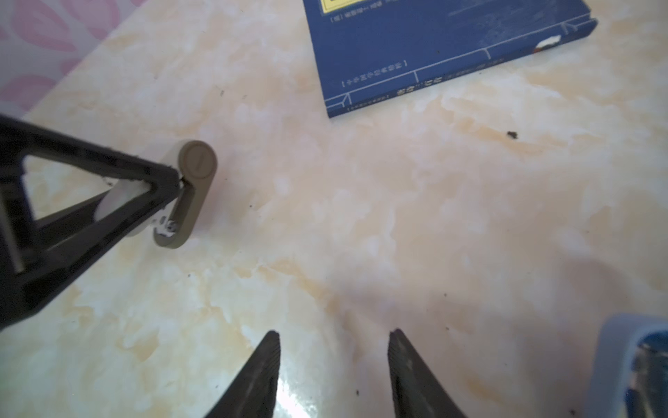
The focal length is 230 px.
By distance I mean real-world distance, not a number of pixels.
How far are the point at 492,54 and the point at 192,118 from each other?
0.813ft

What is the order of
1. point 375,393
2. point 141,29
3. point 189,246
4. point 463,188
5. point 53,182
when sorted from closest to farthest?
1. point 375,393
2. point 463,188
3. point 189,246
4. point 53,182
5. point 141,29

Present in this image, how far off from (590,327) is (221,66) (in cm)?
32.2

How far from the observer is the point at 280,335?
139 mm

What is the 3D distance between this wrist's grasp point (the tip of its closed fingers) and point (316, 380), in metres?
0.05

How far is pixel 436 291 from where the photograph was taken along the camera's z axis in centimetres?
12.9

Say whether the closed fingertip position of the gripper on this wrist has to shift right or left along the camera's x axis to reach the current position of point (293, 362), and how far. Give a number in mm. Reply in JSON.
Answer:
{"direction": "left", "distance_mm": 21}

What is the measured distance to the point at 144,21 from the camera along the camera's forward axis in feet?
0.96

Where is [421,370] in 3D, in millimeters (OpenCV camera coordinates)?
(27, 45, 71)

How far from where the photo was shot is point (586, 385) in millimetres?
105

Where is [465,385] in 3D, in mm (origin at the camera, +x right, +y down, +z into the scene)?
(65, 80, 114)

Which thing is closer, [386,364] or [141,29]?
[386,364]

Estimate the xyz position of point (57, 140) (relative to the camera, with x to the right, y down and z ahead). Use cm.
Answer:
(-9.8, -2.3, 8.4)

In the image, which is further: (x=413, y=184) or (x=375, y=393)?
(x=413, y=184)

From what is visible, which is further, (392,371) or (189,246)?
(189,246)

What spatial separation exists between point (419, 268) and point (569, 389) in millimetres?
78

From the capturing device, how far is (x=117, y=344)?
0.16 m

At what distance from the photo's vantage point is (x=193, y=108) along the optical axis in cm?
22.2

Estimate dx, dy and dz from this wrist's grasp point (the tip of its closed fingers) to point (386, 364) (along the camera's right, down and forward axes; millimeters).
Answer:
(30, 26, 29)

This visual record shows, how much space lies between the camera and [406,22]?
0.18 metres

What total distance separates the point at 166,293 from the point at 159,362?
0.131ft

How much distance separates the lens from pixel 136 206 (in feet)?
0.38

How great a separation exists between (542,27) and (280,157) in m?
0.20

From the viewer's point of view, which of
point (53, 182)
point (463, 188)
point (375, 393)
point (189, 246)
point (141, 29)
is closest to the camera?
point (375, 393)

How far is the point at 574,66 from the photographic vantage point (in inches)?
6.09

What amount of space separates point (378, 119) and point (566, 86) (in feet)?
0.40

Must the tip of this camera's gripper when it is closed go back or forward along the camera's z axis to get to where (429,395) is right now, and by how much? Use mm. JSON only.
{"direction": "back", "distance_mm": 32}
